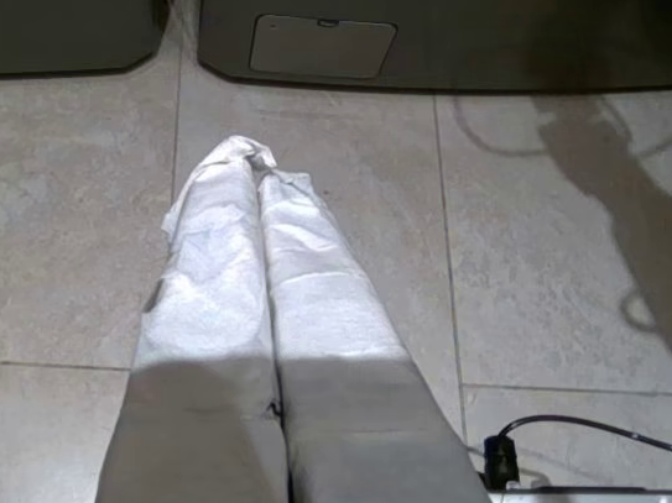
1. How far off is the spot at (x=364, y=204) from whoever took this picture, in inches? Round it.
41
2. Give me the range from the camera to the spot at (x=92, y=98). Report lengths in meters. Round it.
1.02
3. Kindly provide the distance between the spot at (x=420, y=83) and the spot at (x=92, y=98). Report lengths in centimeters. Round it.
43
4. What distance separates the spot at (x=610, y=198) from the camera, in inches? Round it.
43
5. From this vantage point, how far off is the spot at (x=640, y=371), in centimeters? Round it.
101
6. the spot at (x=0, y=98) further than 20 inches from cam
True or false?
true
